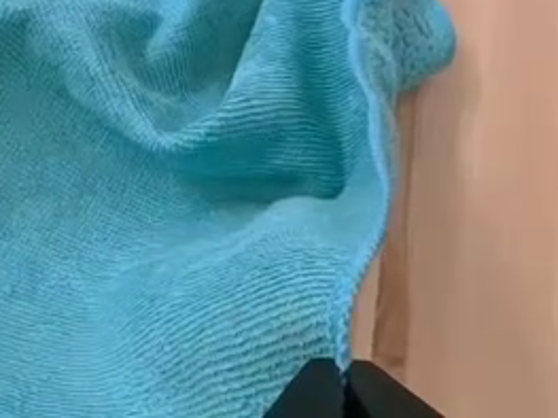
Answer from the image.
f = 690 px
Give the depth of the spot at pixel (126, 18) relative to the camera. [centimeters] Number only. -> 24
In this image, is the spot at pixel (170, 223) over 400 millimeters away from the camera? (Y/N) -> N
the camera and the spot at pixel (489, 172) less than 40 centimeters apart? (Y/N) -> Y
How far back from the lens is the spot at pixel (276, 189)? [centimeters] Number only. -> 24
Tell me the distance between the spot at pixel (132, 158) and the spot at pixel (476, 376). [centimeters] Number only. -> 17
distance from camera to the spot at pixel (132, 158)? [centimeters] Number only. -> 23
